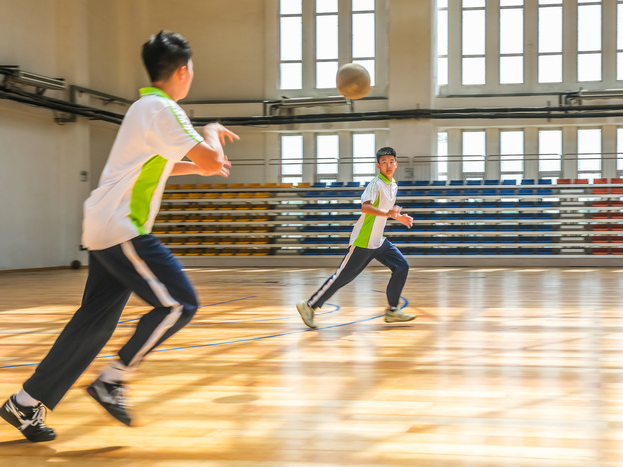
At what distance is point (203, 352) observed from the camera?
177 inches

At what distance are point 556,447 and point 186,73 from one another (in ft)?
6.56

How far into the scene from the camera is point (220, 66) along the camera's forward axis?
17992 millimetres

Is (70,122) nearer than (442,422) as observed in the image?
No

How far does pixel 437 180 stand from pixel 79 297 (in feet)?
33.4

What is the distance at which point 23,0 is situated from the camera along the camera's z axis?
14.6m

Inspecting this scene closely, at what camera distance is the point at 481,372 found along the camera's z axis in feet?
12.2

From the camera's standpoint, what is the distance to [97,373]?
12.8 feet

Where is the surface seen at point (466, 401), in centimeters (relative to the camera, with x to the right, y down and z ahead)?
(74, 81, 302)

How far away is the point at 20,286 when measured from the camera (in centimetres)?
1072

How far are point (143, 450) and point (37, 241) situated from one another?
46.5ft

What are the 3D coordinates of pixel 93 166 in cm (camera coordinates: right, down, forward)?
(-583, -179, 1696)

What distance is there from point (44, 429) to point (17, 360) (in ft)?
6.59

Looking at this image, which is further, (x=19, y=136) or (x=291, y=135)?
(x=291, y=135)

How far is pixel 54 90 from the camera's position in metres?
15.3

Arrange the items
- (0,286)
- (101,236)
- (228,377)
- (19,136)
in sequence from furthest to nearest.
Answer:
(19,136) → (0,286) → (228,377) → (101,236)

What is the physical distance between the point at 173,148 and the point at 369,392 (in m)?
1.66

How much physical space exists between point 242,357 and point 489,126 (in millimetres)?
13723

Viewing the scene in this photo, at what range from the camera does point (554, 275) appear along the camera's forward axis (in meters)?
12.3

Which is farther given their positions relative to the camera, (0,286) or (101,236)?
(0,286)

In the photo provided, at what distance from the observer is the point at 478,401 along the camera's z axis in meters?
3.02

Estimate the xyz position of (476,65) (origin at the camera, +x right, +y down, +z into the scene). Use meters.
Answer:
(4.43, -4.51, 16.93)

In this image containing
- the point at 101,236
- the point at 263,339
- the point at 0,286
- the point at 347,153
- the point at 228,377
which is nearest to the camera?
the point at 101,236
